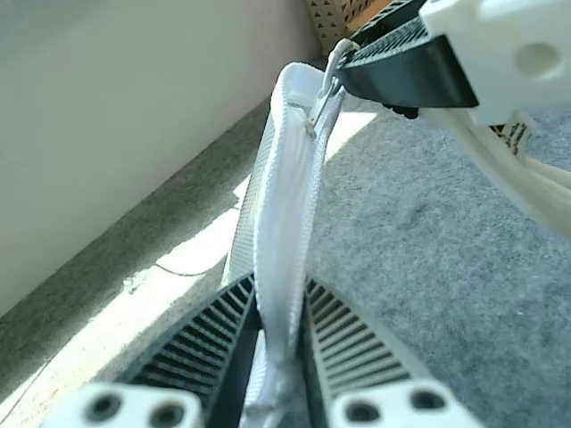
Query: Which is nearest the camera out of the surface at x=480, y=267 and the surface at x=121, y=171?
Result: The surface at x=480, y=267
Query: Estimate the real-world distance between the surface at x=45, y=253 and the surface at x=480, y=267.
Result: 44.1cm
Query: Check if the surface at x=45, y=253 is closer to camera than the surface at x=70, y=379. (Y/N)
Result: N
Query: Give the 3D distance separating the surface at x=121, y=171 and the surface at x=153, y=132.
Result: 6.0cm
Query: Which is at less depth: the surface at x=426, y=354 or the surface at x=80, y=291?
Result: The surface at x=426, y=354
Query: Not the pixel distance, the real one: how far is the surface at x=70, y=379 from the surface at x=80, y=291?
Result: 10.6cm
